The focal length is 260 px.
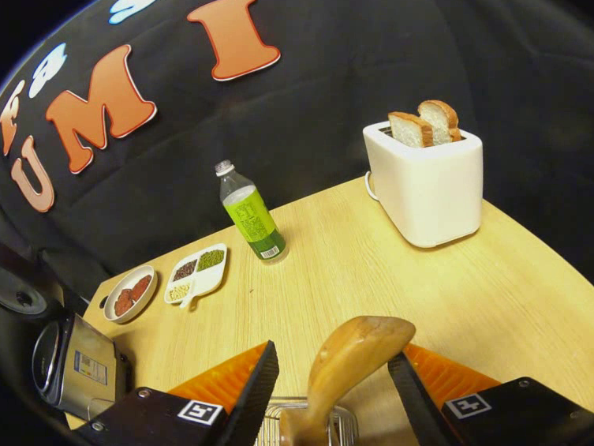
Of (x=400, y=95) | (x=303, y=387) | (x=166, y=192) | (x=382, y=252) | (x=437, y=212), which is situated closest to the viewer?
(x=303, y=387)

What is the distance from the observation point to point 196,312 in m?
0.410

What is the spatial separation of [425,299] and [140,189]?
734mm

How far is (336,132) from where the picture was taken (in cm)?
59.2

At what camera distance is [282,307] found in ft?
1.145

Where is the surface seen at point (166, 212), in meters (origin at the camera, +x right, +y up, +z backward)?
(-0.385, 0.037, -0.667)

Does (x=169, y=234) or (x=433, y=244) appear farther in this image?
(x=169, y=234)

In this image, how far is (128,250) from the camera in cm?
71.9

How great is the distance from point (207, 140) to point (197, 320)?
0.463 meters

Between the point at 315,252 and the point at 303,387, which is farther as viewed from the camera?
the point at 315,252

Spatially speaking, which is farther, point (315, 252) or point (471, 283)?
point (315, 252)

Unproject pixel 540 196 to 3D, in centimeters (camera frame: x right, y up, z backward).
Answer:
(65.5, 9.6, -43.8)

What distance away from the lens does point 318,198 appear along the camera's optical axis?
2.030 feet

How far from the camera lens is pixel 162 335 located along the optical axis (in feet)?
1.260

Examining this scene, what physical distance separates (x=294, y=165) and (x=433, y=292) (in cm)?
48.6

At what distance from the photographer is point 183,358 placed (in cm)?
31.8

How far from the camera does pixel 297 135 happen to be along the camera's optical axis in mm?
591

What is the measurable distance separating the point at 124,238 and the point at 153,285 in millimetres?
304

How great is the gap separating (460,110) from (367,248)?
564 millimetres

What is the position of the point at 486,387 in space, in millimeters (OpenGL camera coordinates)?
(77, -78, -60)

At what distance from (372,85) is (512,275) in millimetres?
561

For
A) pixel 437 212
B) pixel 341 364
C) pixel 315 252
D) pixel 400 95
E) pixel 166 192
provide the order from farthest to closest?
pixel 166 192
pixel 400 95
pixel 315 252
pixel 437 212
pixel 341 364

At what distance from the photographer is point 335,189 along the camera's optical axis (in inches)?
24.77
